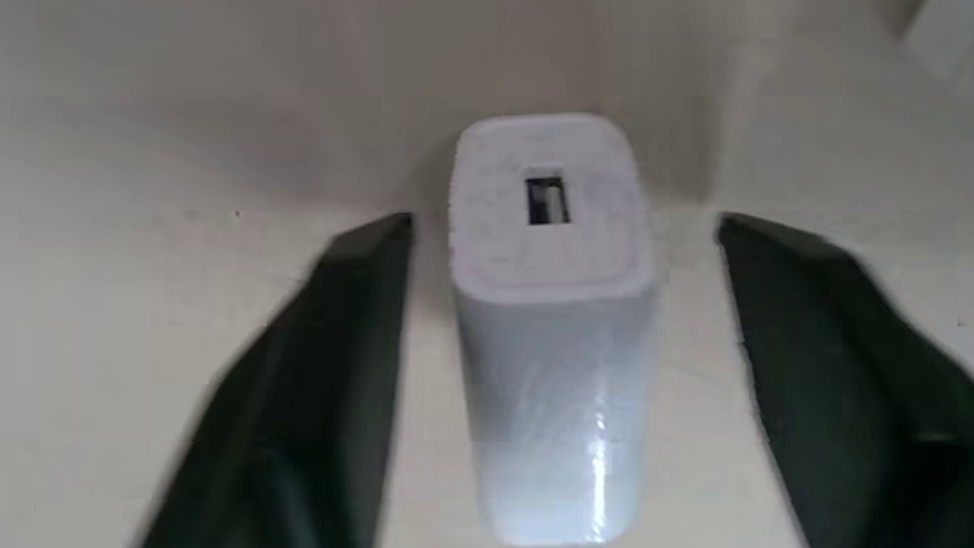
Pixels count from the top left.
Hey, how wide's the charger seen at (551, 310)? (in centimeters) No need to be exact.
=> I'd say 2 centimeters.
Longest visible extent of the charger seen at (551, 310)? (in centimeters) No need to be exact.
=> Around 6 centimeters long.
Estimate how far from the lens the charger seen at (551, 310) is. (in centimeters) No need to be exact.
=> The depth is 8 centimeters.
